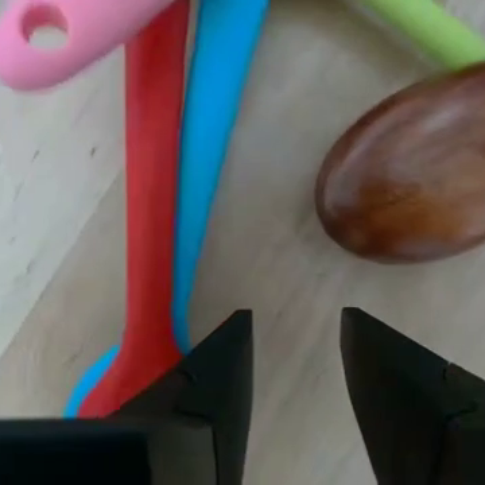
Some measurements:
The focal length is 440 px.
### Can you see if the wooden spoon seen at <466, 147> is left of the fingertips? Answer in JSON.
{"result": false}

